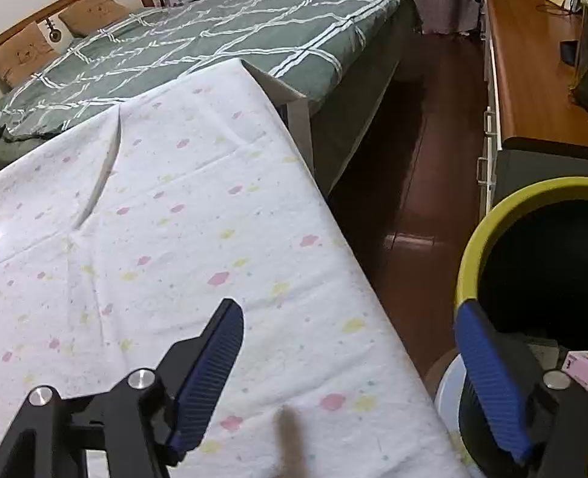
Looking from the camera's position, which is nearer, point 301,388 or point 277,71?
point 301,388

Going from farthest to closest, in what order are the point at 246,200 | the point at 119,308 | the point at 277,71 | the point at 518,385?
the point at 277,71, the point at 246,200, the point at 119,308, the point at 518,385

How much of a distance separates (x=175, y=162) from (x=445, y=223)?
1124 mm

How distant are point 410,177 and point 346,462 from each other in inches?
55.28

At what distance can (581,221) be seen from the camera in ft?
0.782

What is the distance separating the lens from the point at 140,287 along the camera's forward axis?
7.86 inches

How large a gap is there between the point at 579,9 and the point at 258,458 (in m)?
1.617

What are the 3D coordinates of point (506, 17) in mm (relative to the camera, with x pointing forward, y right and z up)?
(899, 668, 716)

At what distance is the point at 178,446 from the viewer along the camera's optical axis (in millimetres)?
69

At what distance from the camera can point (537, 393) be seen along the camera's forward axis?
6.5 cm

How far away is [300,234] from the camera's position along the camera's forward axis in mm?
199

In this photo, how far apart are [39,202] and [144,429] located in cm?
32.9

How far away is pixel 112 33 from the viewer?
1935 millimetres

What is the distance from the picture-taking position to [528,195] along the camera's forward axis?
234 millimetres

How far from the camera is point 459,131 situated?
5.070 feet

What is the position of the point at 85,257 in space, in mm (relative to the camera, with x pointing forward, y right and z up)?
(229, -146, -15)
